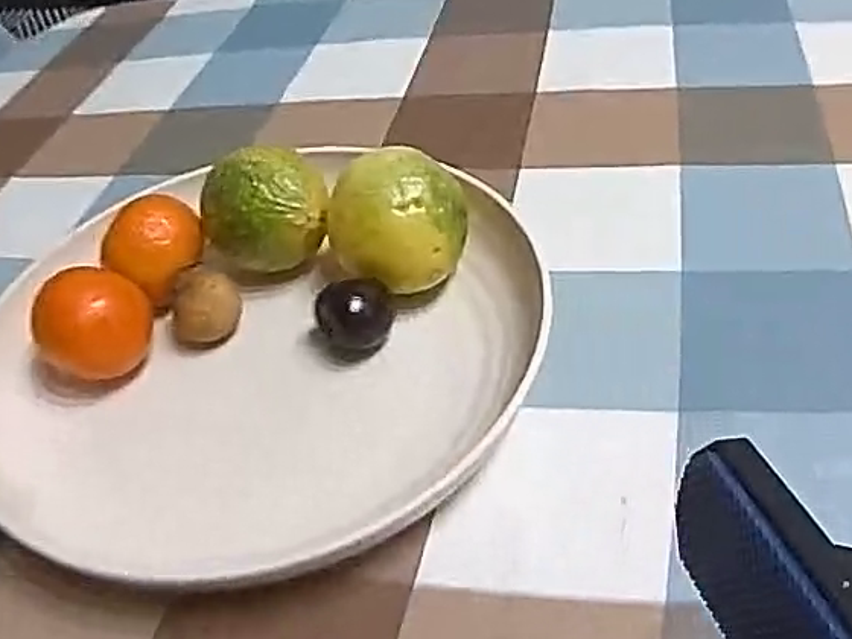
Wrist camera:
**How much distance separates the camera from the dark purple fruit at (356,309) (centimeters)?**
Around 28.4 cm

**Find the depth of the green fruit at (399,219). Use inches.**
Around 11.5 in

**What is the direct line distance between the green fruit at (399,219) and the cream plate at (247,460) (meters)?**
Around 0.088 m

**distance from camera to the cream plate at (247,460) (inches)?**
Around 10.6 in

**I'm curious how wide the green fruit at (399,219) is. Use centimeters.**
Around 4.5 cm

